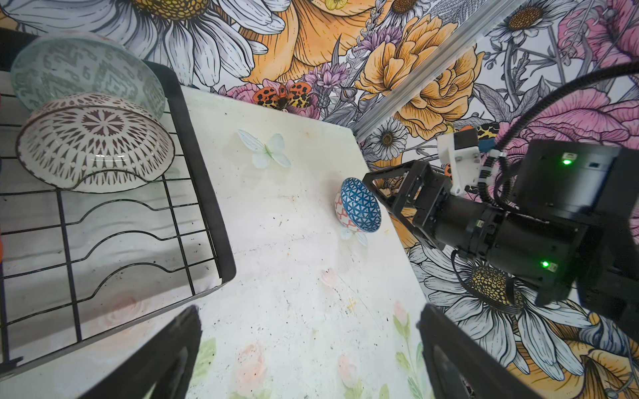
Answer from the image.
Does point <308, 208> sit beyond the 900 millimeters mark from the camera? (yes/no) No.
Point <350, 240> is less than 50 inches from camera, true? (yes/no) Yes.
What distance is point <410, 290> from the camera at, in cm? 53.3 centimeters, roughly.
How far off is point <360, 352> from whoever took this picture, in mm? It's 375 millimeters away.
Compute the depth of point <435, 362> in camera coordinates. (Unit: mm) Roughly 90 millimeters.
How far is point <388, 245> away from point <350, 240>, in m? Best guess: 0.135 meters.
